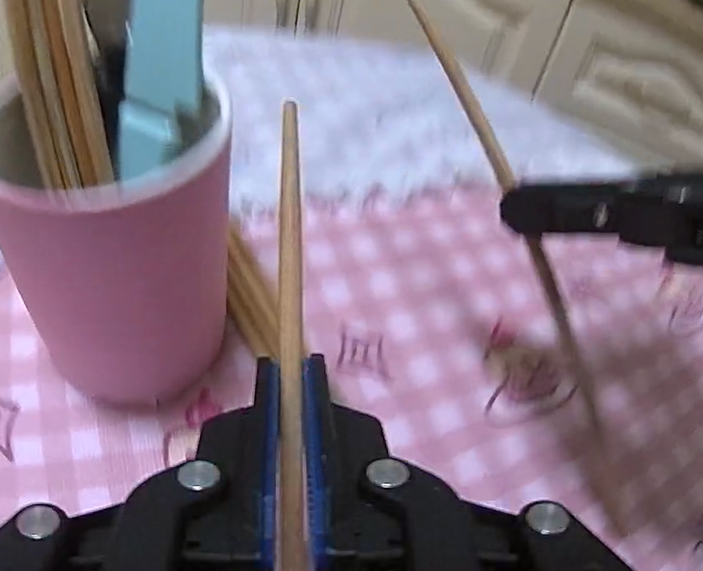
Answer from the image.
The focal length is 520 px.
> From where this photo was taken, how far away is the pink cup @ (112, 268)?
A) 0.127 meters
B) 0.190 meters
A
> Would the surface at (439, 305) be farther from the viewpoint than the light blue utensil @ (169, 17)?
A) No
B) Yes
B
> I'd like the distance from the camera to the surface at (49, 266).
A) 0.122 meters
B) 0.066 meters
A
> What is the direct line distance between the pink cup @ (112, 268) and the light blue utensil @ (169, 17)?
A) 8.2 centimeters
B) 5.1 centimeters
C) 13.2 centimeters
A
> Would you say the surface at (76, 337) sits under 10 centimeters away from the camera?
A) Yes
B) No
B
